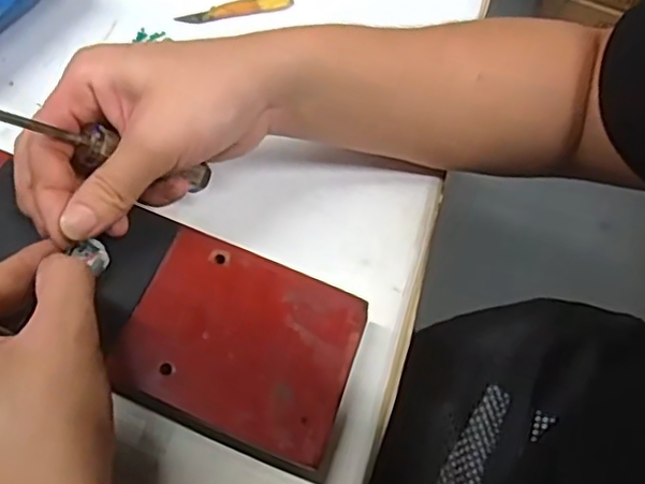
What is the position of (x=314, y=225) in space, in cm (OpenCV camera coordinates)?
(-0.6, -1.0, 37.5)

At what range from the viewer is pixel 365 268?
0.368 metres

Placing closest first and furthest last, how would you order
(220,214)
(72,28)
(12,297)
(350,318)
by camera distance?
(12,297) → (350,318) → (220,214) → (72,28)

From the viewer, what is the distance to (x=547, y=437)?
401 mm

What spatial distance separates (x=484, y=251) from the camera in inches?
53.25

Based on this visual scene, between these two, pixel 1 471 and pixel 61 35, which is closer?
pixel 1 471

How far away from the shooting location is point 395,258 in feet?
1.218

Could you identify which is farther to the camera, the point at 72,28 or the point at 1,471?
the point at 72,28

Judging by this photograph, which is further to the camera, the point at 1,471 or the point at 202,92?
the point at 202,92

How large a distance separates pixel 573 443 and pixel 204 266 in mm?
231

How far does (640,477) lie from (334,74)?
271 millimetres

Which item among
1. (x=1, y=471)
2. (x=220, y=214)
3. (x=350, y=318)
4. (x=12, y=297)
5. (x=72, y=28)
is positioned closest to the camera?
(x=1, y=471)

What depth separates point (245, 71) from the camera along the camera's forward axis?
0.936ft

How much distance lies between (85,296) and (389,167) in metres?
0.209

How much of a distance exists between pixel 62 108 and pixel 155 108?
46 millimetres

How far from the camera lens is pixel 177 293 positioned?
0.307m

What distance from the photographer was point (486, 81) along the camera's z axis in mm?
357

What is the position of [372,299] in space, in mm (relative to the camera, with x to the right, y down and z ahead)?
(24, 30, 359)

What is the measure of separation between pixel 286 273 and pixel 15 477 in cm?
16.0

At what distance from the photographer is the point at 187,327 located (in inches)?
11.84

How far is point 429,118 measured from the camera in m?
0.352

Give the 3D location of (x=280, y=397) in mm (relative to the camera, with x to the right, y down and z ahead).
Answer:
(-20, 68, 297)

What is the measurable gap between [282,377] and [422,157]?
0.155 m
